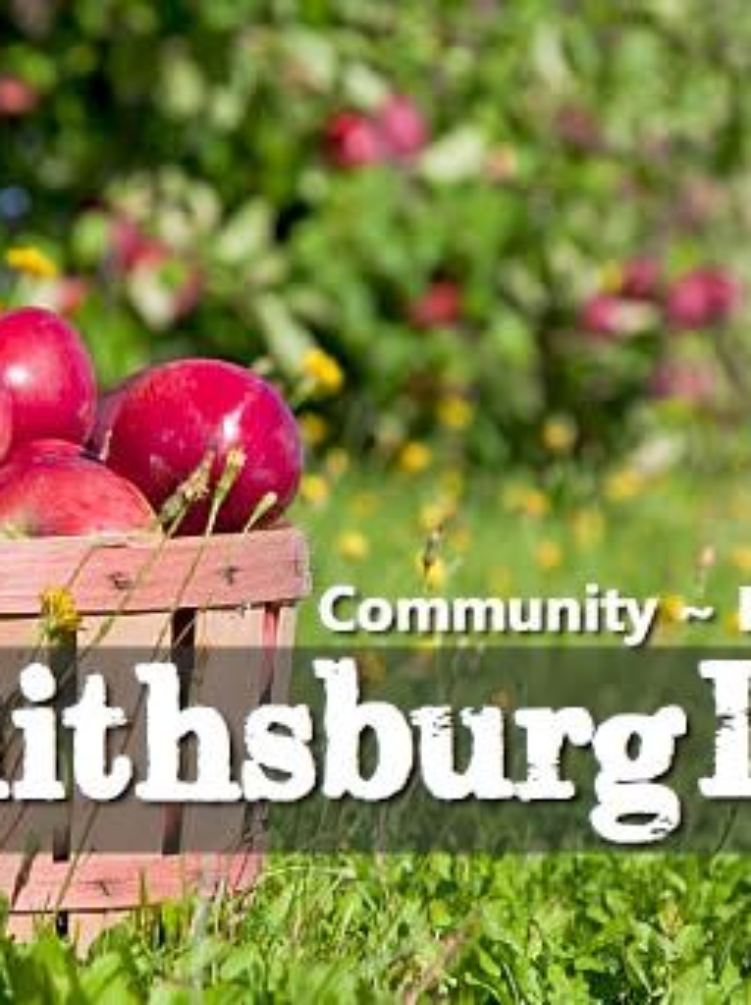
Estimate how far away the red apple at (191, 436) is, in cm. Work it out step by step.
Edge pixels: (97, 447), (303, 447)
Physical size ~ 21.1 cm
Size in pixels = 303 - 97 = 206 px
Focal length ~ 2540 px
Depth = focal length * physical size / size in pixels = 2540 * 21.1 / 206 = 260.2 cm
